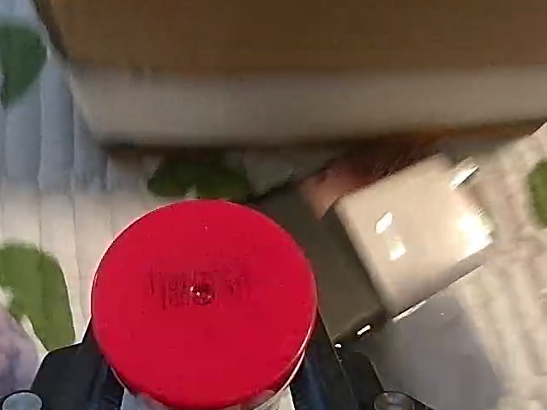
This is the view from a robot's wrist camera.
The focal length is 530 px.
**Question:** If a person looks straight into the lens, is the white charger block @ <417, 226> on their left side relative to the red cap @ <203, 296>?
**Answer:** yes

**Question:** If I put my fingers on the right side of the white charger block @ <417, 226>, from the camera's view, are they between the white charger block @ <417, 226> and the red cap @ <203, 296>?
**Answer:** no

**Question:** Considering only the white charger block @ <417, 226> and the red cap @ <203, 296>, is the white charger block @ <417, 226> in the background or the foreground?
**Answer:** the background

